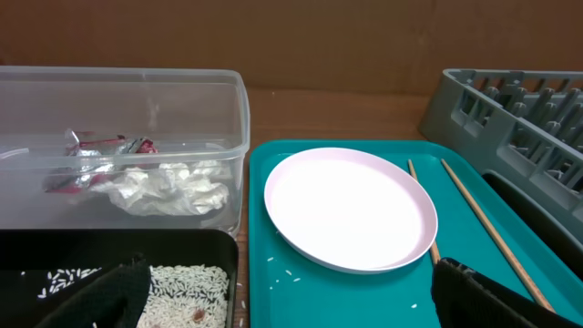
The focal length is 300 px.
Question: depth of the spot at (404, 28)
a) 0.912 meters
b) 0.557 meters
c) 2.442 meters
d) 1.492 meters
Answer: b

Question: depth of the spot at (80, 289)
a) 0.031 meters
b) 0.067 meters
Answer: b

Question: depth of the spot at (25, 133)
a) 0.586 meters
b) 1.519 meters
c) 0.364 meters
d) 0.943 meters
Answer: c

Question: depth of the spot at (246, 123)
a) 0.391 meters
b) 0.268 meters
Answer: b

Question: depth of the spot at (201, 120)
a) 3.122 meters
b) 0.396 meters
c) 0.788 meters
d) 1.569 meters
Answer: b

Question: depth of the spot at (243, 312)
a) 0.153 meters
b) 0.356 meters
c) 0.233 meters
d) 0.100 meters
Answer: c

